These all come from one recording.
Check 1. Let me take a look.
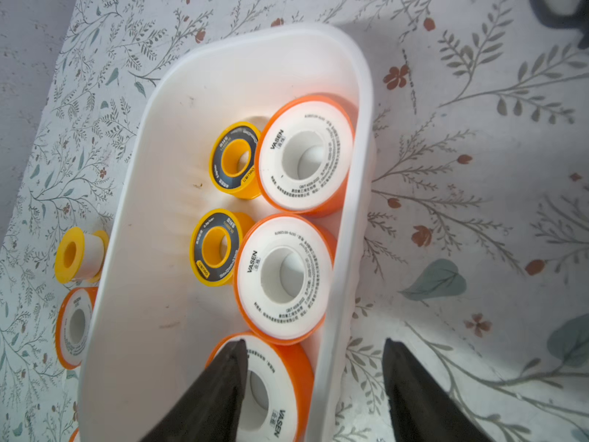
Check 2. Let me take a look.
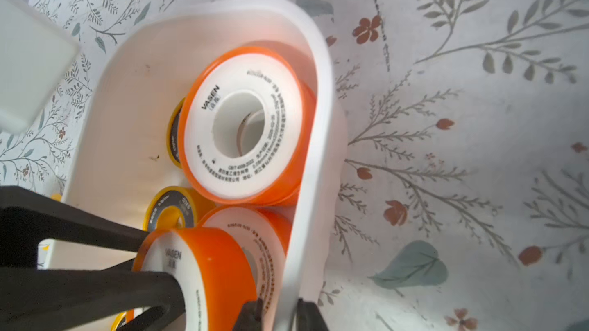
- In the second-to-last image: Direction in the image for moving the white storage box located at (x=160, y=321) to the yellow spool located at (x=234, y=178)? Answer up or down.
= up
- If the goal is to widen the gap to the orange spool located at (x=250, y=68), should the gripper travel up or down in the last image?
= down
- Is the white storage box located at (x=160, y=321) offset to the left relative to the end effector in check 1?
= Yes
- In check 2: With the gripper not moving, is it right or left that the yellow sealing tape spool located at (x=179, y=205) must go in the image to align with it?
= right
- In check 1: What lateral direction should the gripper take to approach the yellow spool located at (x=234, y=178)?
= left
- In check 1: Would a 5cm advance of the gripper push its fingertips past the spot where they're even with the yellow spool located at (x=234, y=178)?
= No
